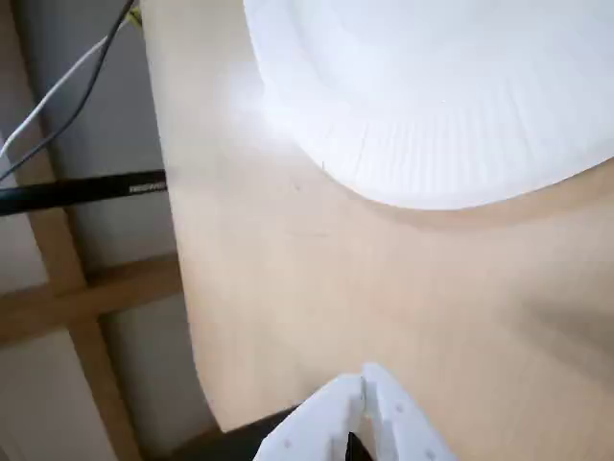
1. Is the spot at pixel 443,220 nearer to the point the photo was taken from than the spot at pixel 445,419? (yes/no)
yes
2. Give me the depth of the spot at pixel 567,359. Measure in inches. No need to be exact. Number only.
4
3. Compute the norm of the vector from the spot at pixel 568,315 to the spot at pixel 445,419. Measure in inches. No need to be exact. Number only.
3
4. closest to cam between the spot at pixel 383,215 and the spot at pixel 568,315?
spot at pixel 568,315
5. So how far away from us is the spot at pixel 451,351 in this picture? Measure in inches. No need to be exact. Number only.
5
6. depth of the spot at pixel 450,221
Measure in inches. No need to be exact. Number only.
5
7. How far does the spot at pixel 450,221 sit from the spot at pixel 451,351? Measure in inches. No need to be exact. Number only.
2
